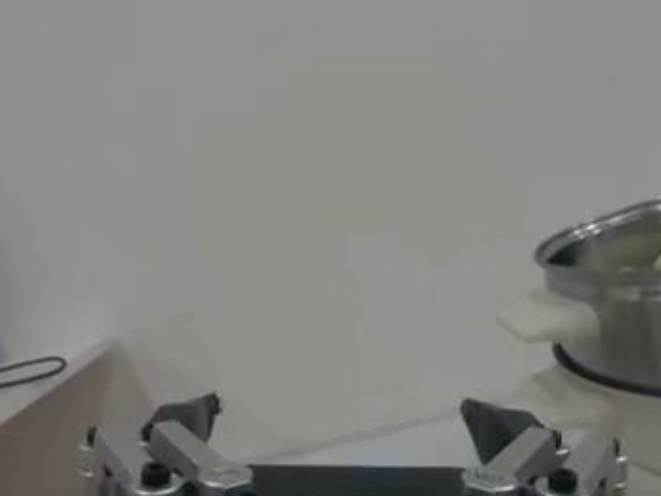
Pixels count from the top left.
Query: what depth is the spot at <440, 307> at
Result: The camera is 0.732 metres from the spot at <440, 307>.
Query: For this image, determine the depth of the spot at <457, 76>.
Result: 0.705 metres.
Query: Work out how far the spot at <380, 346> is from the camera's viewpoint.
Result: About 0.741 metres from the camera.
Query: How far from the camera would you say the spot at <177, 59> is?
Result: Estimated at 0.723 metres.
Query: Give the depth of the spot at <372, 89> relative to the camera.
Result: The spot at <372, 89> sits about 0.713 metres away.
Query: How far off is the spot at <23, 31> from whoever took this picture?
Result: It's roughly 0.730 metres from the lens.
Query: Say how far the spot at <177, 59> is from the spot at <457, 76>.
Result: It comes to 0.325 metres.
